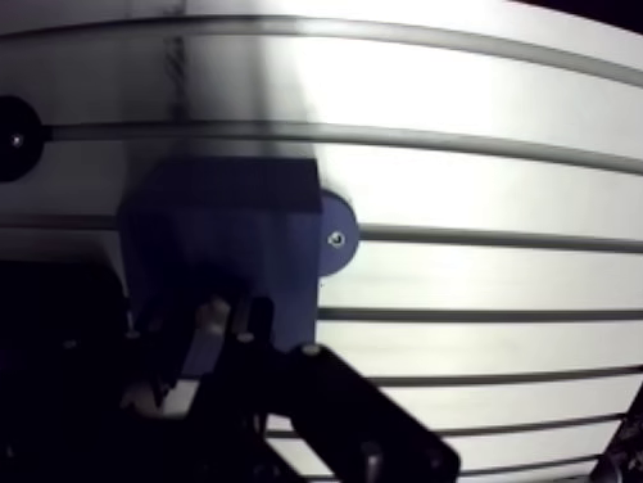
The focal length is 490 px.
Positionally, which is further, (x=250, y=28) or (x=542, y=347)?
(x=542, y=347)

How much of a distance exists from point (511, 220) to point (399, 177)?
6.7cm

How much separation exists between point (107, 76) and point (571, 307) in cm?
29.2

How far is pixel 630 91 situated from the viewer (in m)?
0.22

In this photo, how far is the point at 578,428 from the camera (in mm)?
330

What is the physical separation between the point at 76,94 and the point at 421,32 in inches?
6.61

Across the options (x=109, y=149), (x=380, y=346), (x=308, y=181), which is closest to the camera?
(x=308, y=181)

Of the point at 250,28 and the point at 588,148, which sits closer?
the point at 250,28

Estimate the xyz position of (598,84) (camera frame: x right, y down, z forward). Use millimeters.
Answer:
(145, -83, 218)

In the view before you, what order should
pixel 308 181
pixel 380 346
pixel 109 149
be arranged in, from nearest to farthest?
pixel 308 181
pixel 109 149
pixel 380 346

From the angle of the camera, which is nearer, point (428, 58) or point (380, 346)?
point (428, 58)

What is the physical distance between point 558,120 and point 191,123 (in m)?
0.18

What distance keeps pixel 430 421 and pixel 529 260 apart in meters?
0.13

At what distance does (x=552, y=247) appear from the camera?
0.854 ft

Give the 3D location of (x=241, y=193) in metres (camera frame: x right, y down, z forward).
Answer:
(-0.030, -0.018, 0.184)

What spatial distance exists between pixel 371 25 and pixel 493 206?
110mm

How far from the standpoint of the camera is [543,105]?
22.3 centimetres

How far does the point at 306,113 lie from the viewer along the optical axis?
22.2cm

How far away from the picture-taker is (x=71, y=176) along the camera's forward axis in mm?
229

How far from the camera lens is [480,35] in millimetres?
212

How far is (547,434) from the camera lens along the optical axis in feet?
1.08

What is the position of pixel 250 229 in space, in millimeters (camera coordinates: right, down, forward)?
(-25, -4, 171)

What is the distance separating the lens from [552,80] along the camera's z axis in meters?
0.22
